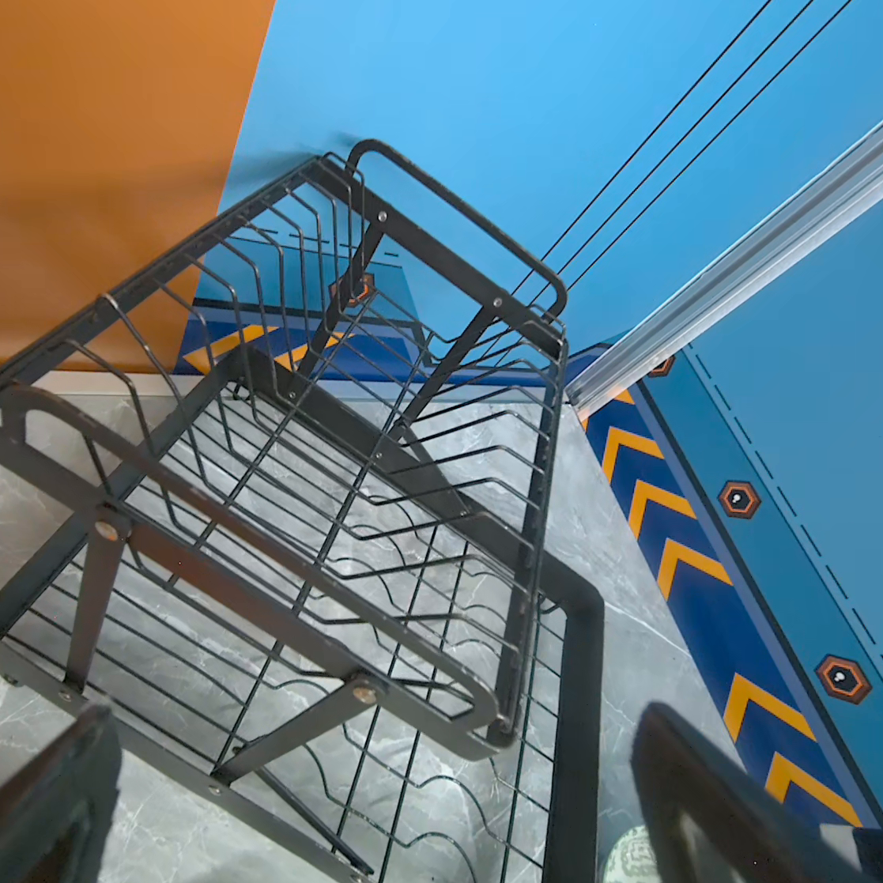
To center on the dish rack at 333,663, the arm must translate left.
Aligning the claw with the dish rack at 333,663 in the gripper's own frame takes 0.7 in left and 2.2 in down.
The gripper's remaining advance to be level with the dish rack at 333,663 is 2.5 in.
